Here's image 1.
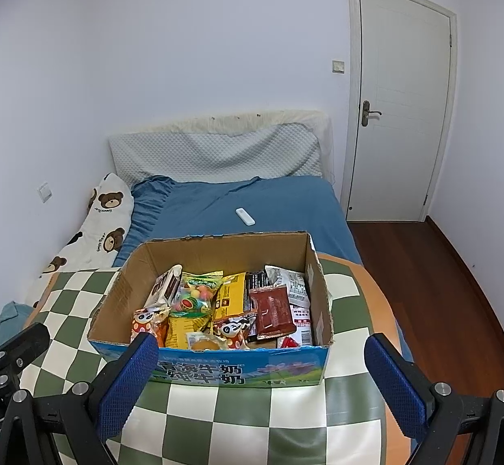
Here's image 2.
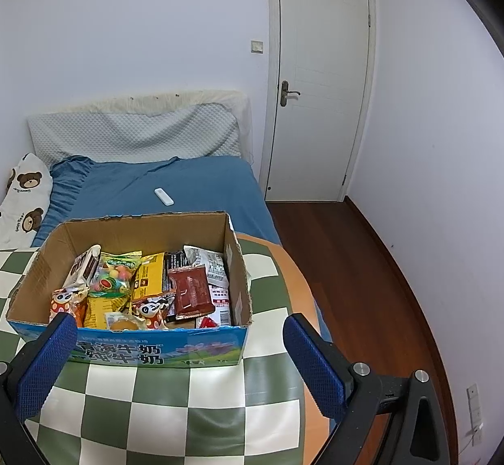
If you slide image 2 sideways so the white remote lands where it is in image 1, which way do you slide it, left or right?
right
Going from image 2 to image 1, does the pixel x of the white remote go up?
yes
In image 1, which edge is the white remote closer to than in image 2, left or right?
right
